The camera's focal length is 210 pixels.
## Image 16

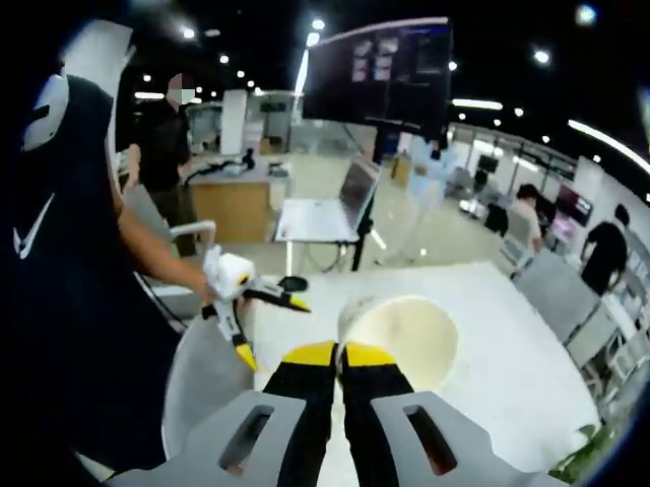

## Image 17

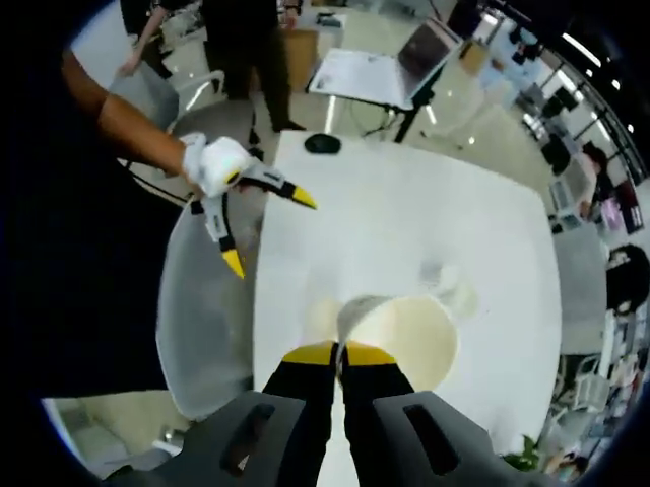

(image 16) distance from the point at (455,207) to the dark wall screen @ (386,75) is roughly 5.07 m
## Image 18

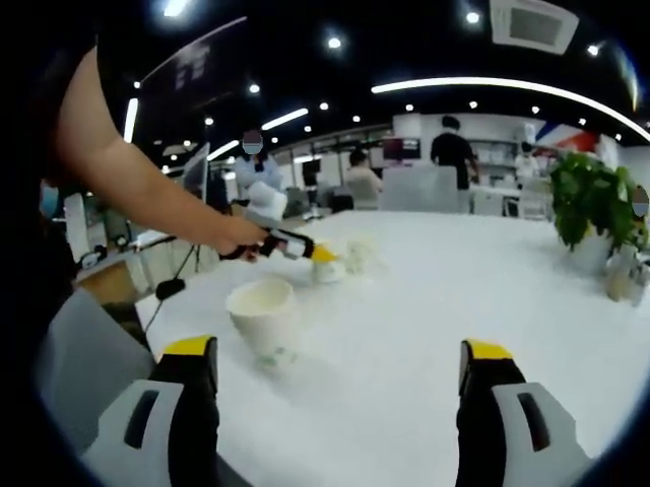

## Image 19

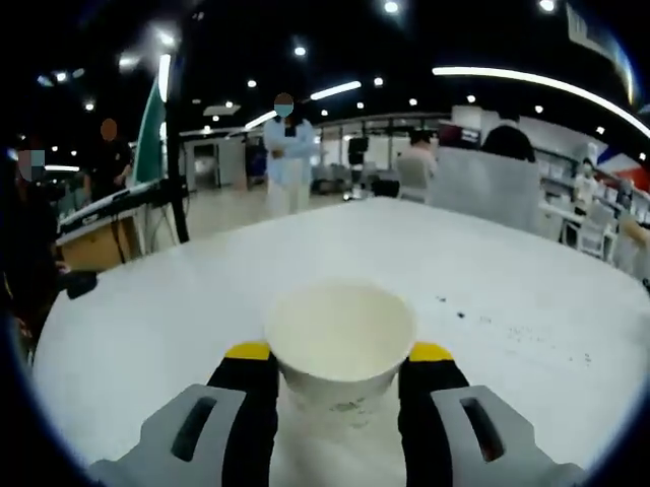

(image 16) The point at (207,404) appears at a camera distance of 0.29 m.
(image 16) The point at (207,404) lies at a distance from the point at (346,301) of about 0.50 m.
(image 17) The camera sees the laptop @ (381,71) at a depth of 0.50 m.
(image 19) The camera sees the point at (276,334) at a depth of 0.08 m.
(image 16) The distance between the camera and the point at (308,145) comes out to 5.55 m.
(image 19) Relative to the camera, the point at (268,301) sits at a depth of 0.24 m.
